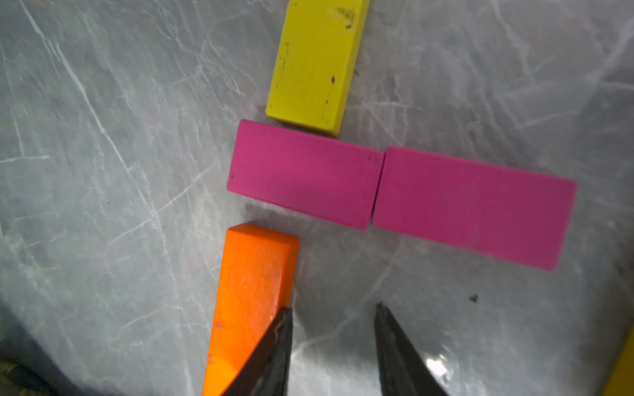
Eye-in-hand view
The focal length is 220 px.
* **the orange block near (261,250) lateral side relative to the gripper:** left
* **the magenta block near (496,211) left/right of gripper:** right
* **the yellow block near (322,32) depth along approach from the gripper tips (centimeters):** 4
